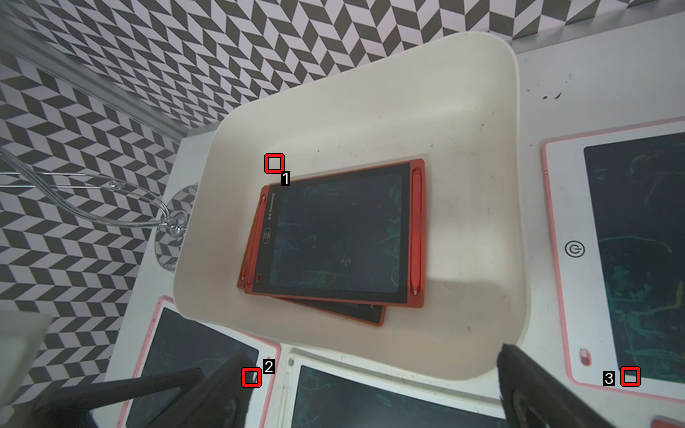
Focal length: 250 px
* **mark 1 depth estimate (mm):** 391
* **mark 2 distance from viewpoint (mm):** 94
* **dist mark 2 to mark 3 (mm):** 252
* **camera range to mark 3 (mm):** 162
